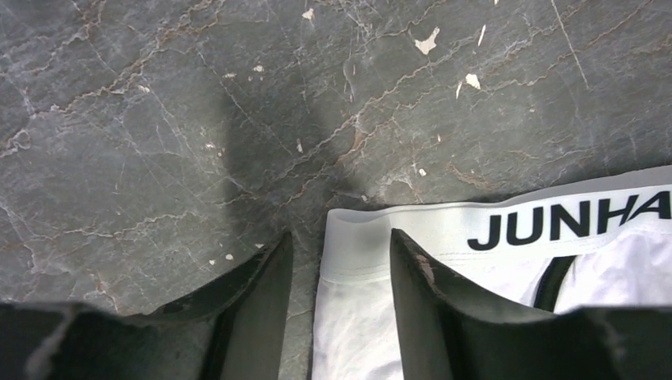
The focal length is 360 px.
Q1. Pixel (314, 132) to pixel (4, 208), how far?
A) 11.7 cm
B) 21.0 cm
A1. A)

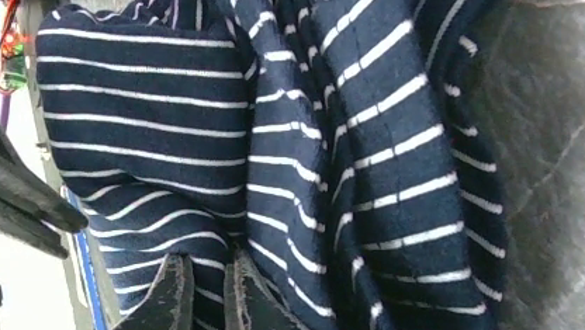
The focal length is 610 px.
Q2. Pixel (117, 72) to pixel (94, 77), how far?
A2. 0.6 cm

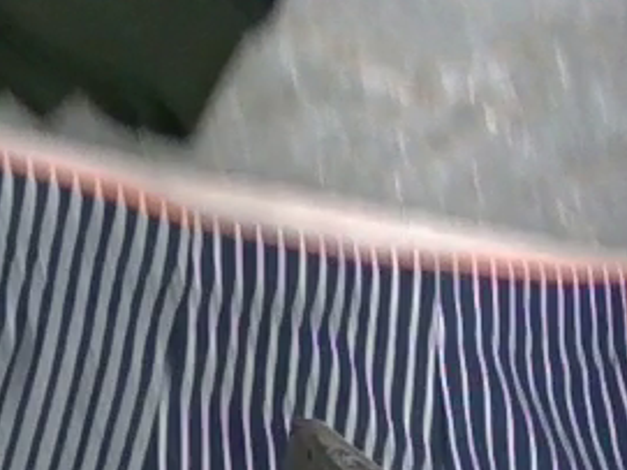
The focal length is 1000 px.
Q3. Pixel (133, 392) to pixel (593, 103), how far?
A) 18.5 cm
B) 29.4 cm
A3. A)

